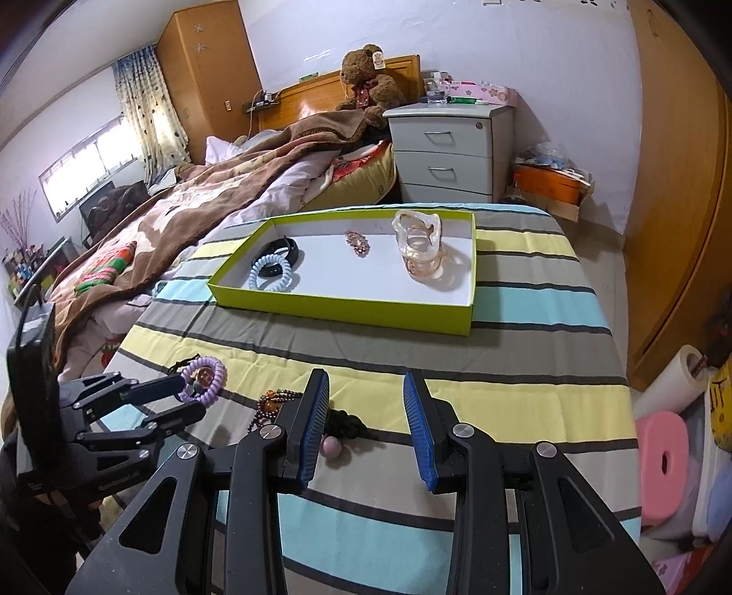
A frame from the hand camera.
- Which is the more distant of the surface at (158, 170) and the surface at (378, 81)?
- The surface at (158, 170).
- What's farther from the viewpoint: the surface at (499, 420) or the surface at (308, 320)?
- The surface at (308, 320).
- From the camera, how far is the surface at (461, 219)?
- 29.3 centimeters.
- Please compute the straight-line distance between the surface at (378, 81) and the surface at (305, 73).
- 91.2 centimeters.
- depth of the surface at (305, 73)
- 139.7 centimeters.
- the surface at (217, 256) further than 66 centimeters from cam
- No.
